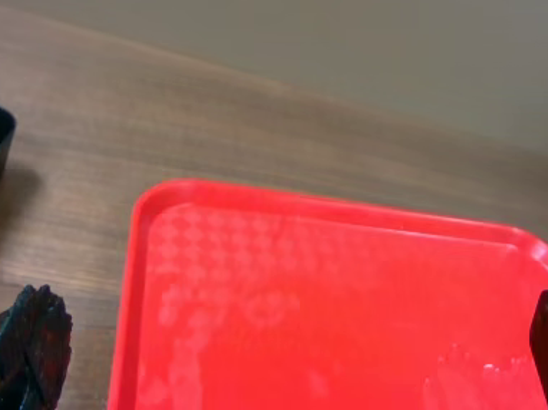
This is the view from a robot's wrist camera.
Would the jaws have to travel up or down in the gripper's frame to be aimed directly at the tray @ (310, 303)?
down
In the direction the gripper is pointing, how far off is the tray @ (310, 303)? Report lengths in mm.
168
